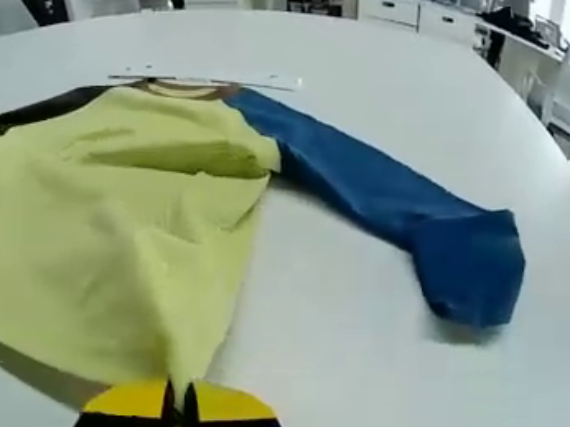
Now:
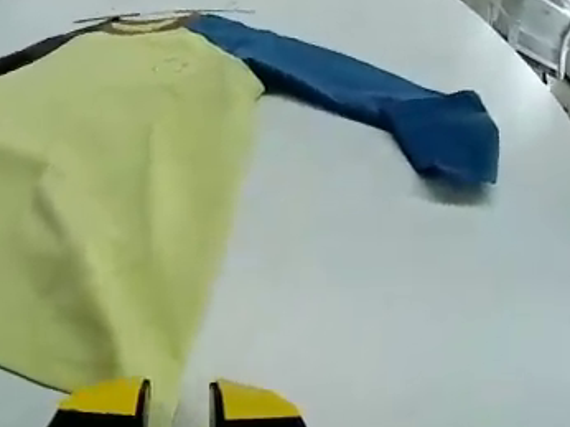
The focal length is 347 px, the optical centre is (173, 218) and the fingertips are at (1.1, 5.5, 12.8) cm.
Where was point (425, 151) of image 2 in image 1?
[442, 282]
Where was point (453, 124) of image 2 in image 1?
[479, 250]
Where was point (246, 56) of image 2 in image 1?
[280, 142]
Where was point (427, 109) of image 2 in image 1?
[454, 231]
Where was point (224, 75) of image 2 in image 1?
[254, 159]
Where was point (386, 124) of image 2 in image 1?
[407, 243]
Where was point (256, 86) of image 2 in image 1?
[282, 178]
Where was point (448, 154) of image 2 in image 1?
[466, 287]
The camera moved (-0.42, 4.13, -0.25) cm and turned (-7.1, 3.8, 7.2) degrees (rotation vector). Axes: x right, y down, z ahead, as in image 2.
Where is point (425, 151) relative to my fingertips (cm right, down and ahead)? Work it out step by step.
Match in image 1: (442, 282)
Lens distortion: too large to triangulate
Depth by eye ~ 18.6 cm
Right of the camera ~ 17.0 cm
Down from the camera ~ -4.5 cm
Offset = (right, down, depth) - fingertips = (17.0, -4.5, 18.6) - (1.1, 5.5, 12.8) = (15.9, -10.0, 5.8) cm
Between the fingers? no
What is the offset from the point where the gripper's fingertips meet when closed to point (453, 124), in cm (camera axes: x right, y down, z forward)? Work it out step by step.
Match in image 1: (479, 250)
Lens distortion: too large to triangulate
Depth by eye ~ 18.6 cm
Right of the camera ~ 20.5 cm
Down from the camera ~ -6.9 cm
Offset = (right, down, depth) - fingertips = (20.5, -6.9, 18.6) - (1.1, 5.5, 12.8) = (19.4, -12.4, 5.8) cm
Between the fingers? no
